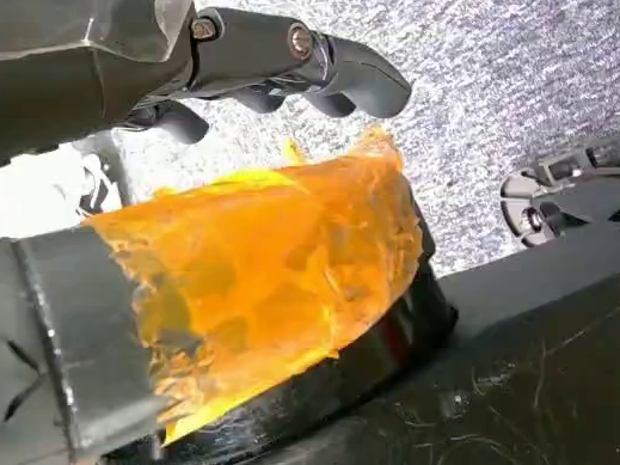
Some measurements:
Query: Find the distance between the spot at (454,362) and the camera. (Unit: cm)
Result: 11.2 centimeters.
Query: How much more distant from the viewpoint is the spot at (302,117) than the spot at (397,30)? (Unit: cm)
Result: 12.3 centimeters.
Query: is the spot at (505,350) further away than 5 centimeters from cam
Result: Yes.
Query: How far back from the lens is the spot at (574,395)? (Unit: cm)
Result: 11.5 centimeters.
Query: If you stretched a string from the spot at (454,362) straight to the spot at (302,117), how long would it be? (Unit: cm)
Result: 64.4 centimeters.
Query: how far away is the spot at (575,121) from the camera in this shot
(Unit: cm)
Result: 51.6 centimeters.
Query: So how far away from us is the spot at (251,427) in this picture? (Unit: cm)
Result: 10.3 centimeters.
